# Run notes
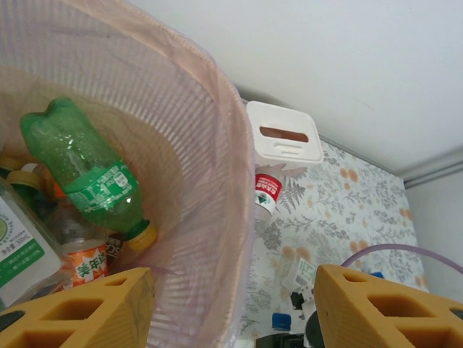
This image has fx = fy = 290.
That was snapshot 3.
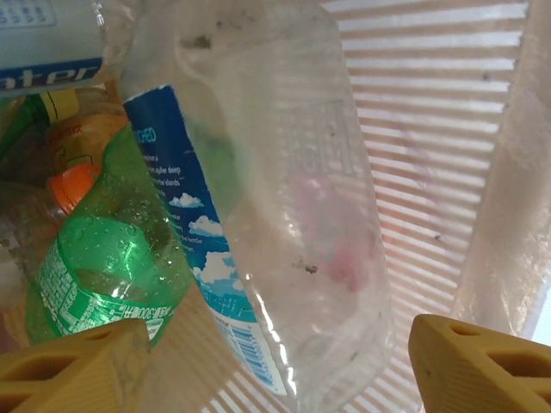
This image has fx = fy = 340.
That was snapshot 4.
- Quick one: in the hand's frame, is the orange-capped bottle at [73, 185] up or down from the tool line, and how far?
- up by 1.1 centimetres
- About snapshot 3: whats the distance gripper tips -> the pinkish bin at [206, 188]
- roughly 14.0 centimetres
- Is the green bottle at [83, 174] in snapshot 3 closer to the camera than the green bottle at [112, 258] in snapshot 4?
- no
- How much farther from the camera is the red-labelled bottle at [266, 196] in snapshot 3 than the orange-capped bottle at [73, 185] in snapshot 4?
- 35.1 centimetres
